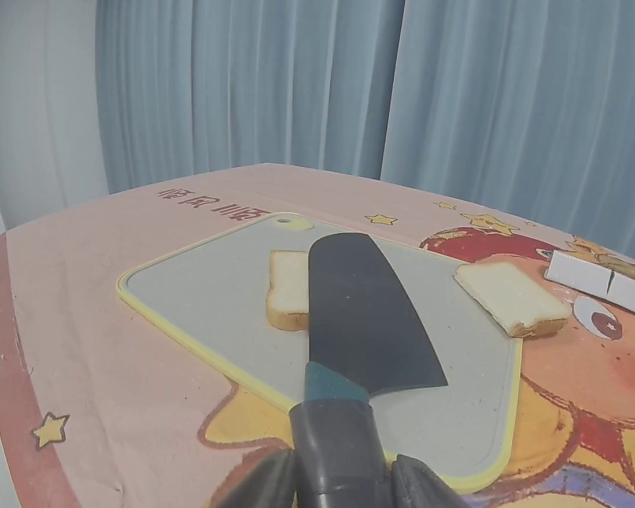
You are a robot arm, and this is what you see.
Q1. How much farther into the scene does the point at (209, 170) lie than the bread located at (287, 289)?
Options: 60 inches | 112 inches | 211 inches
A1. 60 inches

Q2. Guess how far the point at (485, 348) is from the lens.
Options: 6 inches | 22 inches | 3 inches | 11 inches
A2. 6 inches

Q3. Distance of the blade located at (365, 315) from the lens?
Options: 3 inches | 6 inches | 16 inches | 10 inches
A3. 6 inches

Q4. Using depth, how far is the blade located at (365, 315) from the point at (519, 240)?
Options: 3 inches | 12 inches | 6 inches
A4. 12 inches

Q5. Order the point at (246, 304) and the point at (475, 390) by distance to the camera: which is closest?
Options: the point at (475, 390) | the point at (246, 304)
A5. the point at (475, 390)

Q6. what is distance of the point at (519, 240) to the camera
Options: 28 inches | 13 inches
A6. 13 inches

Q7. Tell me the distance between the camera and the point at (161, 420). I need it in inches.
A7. 4 inches.

